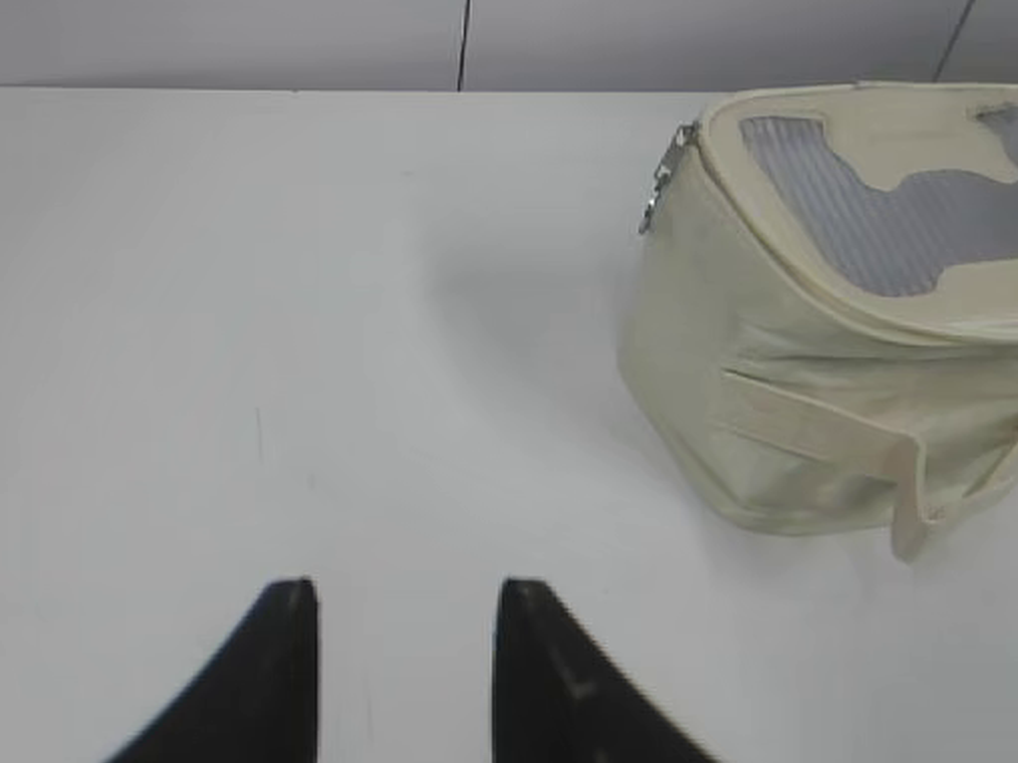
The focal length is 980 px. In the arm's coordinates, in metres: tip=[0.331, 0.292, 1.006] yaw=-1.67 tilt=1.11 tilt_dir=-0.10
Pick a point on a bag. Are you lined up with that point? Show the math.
Bag: at (822, 348)
Going straight down, the gripper lands: below the image
Offset right in the image ~ 0.155 m
Offset up in the image ~ 0.193 m
Image right, in the arm's axes = (cos(yaw), sin(yaw)) = (cos(-1.67), sin(-1.67)) = (-0.099, -0.995)
Image up, in the arm's axes = (-sin(yaw), cos(yaw)) = (0.995, -0.099)
Move = offset right * image right + offset up * image up = 0.155 * (-0.099, -0.995) + 0.193 * (0.995, -0.099) = (0.177, -0.173) m
Target = tip + move = (0.331, 0.292) + (0.177, -0.173) = (0.508, 0.119) m
Distance to move = sqrt(0.177**2 + (-0.173)**2) = 0.248 m
Lined up (within 0.02 m)? 0.248 >= 0.02, so no
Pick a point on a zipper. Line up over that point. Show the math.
Zipper: at (689, 133)
Going straight down, the gripper lands: below the image
Offset right in the image ~ 0.126 m
Offset up in the image ~ 0.307 m
Image right, in the arm's axes = (cos(yaw), sin(yaw)) = (cos(-1.67), sin(-1.67)) = (-0.099, -0.995)
Image up, in the arm's axes = (-sin(yaw), cos(yaw)) = (0.995, -0.099)
Move = offset right * image right + offset up * image up = 0.126 * (-0.099, -0.995) + 0.307 * (0.995, -0.099) = (0.293, -0.156) m
Target = tip + move = (0.331, 0.292) + (0.293, -0.156) = (0.624, 0.136) m
Distance to move = sqrt(0.293**2 + (-0.156)**2) = 0.332 m
Lined up to begin with (within 0.02 m)? 0.332 >= 0.02, so no
